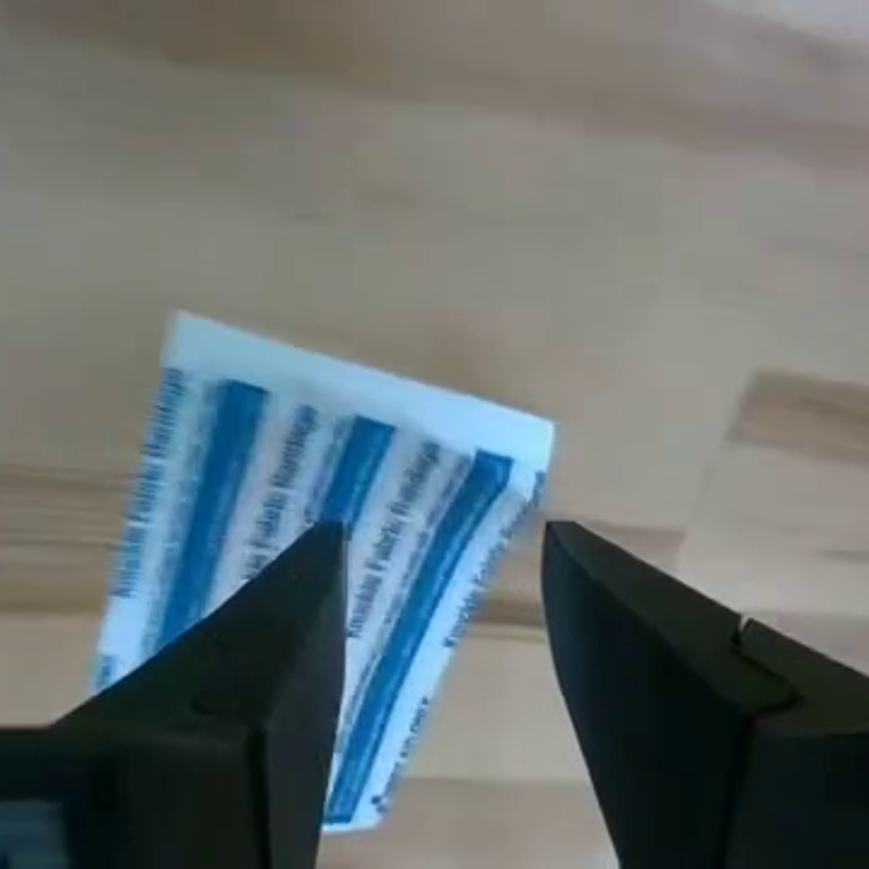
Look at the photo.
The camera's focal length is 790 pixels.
**Question:** The packet at pixel x=252, y=496 within 2 centimetres of the fingers' ends?
**Answer:** No.

